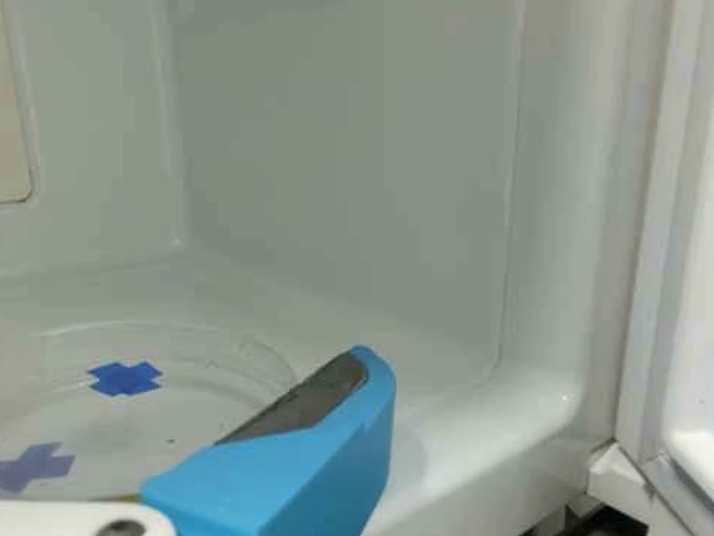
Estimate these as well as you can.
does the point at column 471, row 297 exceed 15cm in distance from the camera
yes

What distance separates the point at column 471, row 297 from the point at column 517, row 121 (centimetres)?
6.3

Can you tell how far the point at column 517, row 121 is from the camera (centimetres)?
20.9

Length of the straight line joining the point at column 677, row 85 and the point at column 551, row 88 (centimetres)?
3.7

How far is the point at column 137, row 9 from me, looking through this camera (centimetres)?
36.6

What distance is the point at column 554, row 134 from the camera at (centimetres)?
20.0

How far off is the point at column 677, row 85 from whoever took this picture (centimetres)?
17.0

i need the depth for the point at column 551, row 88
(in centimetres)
19.8

